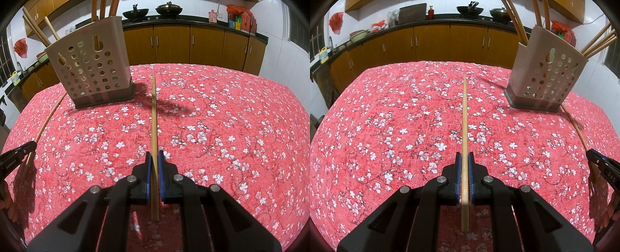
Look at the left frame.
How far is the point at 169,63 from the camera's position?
3.914 feet

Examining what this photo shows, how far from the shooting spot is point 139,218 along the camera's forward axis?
87 millimetres

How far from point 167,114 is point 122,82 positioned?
89 millimetres

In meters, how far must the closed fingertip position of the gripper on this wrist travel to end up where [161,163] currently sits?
0.03

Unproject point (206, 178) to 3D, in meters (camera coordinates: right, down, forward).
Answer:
(0.054, 0.054, 0.108)

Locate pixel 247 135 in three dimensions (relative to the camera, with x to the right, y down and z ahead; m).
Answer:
(0.135, 0.013, 0.133)

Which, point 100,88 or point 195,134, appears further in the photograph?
point 100,88

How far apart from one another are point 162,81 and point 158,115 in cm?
10.1

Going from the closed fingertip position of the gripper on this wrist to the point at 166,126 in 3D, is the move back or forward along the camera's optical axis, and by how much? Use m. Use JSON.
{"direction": "forward", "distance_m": 0.028}

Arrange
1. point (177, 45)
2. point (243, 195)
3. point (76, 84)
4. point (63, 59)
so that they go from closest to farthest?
point (243, 195) < point (63, 59) < point (76, 84) < point (177, 45)

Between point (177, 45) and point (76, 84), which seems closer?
point (76, 84)

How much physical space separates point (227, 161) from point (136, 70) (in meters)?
0.28

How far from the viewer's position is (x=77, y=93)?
0.594 ft

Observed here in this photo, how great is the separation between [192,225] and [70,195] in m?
0.14

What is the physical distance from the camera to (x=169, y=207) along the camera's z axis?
0.09m

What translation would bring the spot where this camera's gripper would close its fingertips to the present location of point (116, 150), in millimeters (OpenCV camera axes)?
(-48, -7, 10)

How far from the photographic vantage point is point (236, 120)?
153 mm

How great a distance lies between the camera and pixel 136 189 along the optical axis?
2.63 inches

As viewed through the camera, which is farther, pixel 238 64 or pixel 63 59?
pixel 238 64

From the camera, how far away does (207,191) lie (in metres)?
0.06

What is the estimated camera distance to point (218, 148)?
128 millimetres

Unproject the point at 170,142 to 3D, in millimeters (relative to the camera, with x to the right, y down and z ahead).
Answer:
(19, 19, 141)

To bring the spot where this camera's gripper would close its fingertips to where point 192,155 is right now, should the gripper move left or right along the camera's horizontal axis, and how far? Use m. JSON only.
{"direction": "right", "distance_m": 0.042}

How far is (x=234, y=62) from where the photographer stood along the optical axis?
108.4 centimetres

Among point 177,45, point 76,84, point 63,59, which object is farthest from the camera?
point 177,45

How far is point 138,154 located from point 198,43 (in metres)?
1.35

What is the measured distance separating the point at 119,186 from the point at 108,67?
0.16 metres
